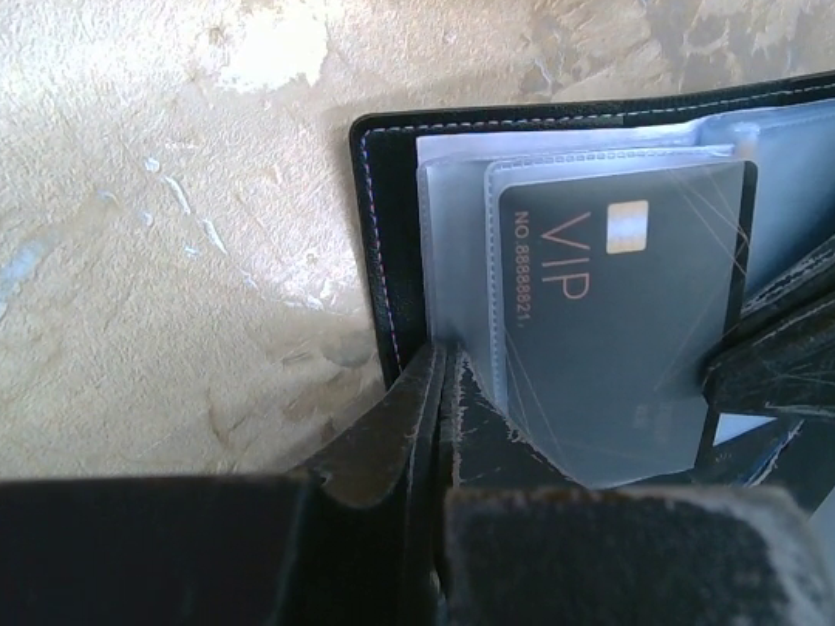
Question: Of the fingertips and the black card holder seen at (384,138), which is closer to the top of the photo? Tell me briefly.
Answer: The black card holder seen at (384,138) is nearer the top of the photo than the fingertips.

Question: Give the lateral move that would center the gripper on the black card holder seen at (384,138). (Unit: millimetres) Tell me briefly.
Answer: 11 millimetres to the left or so.

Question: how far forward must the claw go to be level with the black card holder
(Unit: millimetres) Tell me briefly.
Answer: 22 millimetres from the fingertips.

